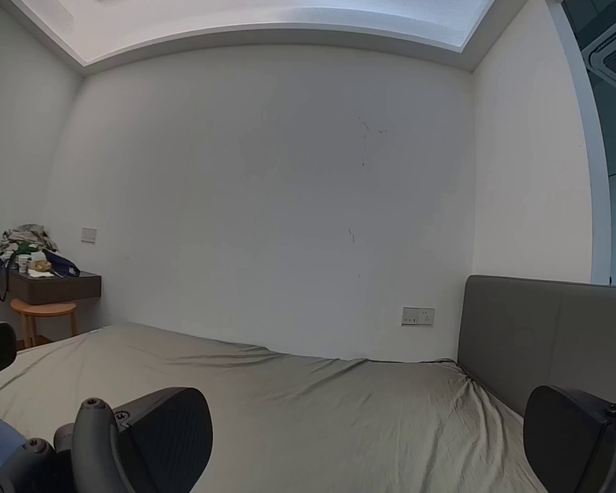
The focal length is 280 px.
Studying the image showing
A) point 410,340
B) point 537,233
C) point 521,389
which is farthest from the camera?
point 410,340

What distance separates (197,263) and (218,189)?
0.422 metres

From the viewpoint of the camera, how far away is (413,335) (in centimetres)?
135.0

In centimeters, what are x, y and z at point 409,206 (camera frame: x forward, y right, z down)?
(139.4, 53.0, -21.6)

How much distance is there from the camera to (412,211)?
139.0 centimetres

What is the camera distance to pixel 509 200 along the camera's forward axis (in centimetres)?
100.4

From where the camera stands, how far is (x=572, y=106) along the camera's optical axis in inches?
22.27

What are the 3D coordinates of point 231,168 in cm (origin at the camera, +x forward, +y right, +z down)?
(151.9, -44.5, -43.4)

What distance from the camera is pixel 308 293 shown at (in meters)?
1.428

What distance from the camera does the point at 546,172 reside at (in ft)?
2.433

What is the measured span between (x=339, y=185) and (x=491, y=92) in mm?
1032

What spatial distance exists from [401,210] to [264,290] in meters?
0.838

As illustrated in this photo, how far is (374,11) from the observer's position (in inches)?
55.42

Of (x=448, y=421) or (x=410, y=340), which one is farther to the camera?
(x=410, y=340)

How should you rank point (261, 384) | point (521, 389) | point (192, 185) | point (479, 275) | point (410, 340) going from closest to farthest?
1. point (521, 389)
2. point (261, 384)
3. point (479, 275)
4. point (410, 340)
5. point (192, 185)

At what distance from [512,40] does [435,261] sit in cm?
129.6

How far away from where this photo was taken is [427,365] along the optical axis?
1.269 m

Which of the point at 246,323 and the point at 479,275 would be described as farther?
the point at 246,323

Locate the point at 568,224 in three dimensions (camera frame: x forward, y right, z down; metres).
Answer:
(0.623, 0.832, -0.082)

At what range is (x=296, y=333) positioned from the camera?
142.3 centimetres

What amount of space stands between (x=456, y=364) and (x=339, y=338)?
0.665 meters

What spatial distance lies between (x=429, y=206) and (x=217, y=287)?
1.238m

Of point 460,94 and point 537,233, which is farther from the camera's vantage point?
point 460,94
